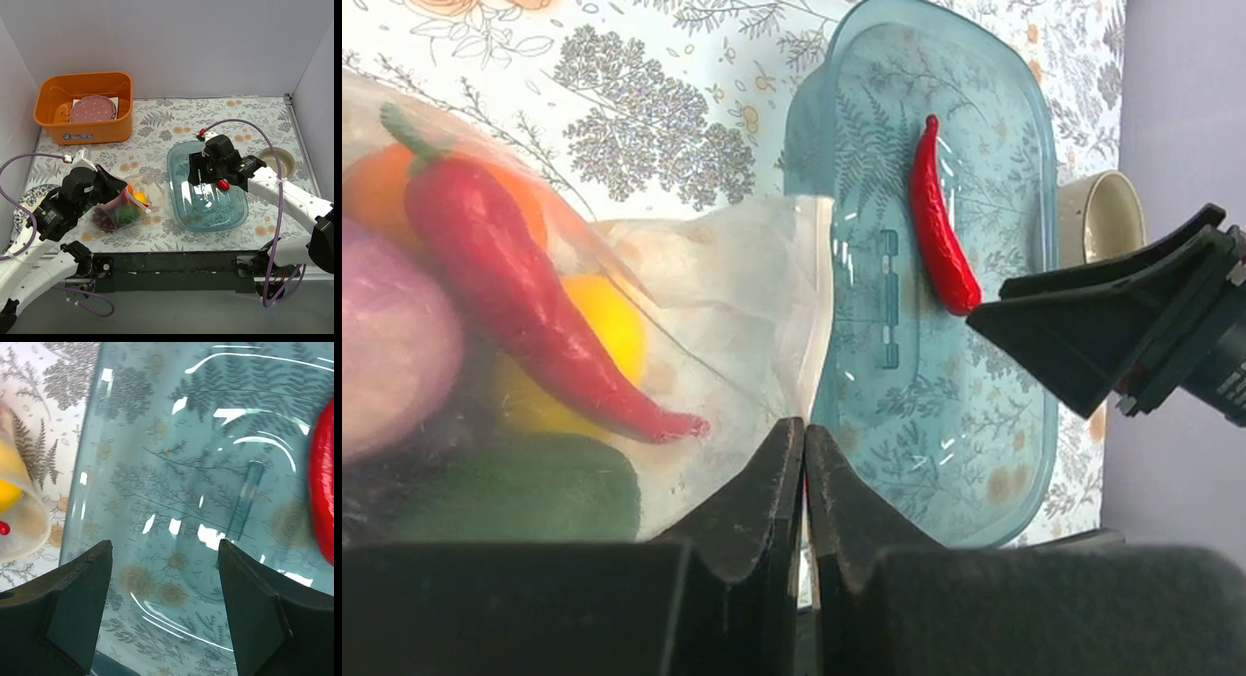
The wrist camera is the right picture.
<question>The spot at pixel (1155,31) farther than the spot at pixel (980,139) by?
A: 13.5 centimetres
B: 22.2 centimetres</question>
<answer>B</answer>
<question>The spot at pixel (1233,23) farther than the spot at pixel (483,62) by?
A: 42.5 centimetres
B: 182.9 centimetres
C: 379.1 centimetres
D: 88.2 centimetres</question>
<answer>A</answer>
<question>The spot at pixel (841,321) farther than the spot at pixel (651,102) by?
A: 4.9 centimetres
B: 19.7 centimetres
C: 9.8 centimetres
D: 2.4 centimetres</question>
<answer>C</answer>
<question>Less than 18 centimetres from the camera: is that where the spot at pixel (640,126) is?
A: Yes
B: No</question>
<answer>B</answer>
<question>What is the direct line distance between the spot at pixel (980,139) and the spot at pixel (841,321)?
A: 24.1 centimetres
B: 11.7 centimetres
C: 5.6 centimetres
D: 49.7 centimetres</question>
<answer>A</answer>
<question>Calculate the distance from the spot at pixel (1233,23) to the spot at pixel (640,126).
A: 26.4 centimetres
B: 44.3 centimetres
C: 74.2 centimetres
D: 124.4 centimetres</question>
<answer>C</answer>
